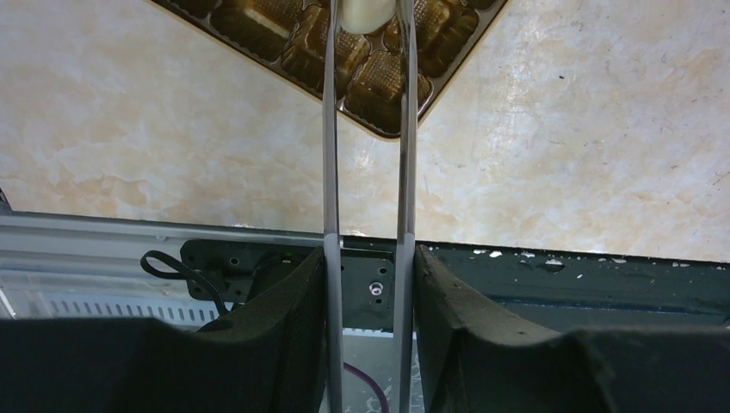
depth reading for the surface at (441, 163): 31 cm
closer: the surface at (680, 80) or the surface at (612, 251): the surface at (680, 80)
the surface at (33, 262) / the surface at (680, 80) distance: 58 cm
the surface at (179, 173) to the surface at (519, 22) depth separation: 6 cm
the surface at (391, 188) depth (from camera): 32 cm
